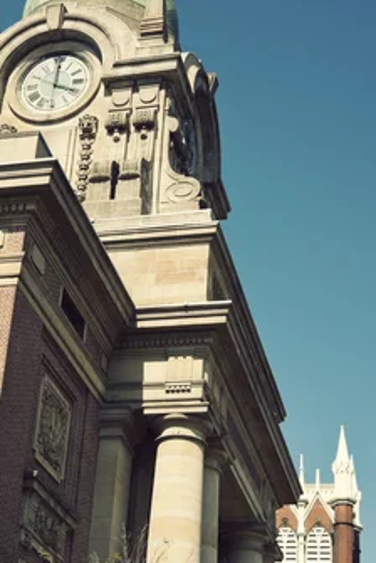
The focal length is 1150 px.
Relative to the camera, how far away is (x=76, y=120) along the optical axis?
36.7m

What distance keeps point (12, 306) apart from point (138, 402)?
6268 mm

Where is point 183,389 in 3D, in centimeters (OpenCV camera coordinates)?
(-10, 257, 2743)

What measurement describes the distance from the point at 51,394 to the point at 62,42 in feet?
57.1

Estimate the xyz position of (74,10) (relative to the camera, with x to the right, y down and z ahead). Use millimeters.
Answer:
(-3765, -8958, 38289)

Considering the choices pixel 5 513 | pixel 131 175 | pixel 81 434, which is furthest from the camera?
pixel 131 175

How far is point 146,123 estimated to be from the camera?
118 feet

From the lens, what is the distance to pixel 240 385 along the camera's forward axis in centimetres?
3129

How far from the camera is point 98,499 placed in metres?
26.5

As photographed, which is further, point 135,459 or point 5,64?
point 5,64

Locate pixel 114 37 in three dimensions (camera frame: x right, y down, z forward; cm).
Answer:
(-239, -793, 3769)

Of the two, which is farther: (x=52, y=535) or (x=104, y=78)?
(x=104, y=78)

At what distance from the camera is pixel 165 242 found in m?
30.1

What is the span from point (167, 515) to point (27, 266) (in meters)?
7.03

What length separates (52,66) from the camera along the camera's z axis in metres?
38.2

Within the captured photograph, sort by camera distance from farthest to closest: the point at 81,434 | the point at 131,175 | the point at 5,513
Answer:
the point at 131,175
the point at 81,434
the point at 5,513

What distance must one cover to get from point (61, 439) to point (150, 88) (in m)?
15.6

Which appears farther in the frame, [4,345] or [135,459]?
[135,459]

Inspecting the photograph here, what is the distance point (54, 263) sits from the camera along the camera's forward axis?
2480 cm

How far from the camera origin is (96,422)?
2719cm

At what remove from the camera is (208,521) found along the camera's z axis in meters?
28.2

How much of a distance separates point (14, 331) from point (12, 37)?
18.7 metres

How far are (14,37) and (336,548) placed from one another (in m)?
49.8
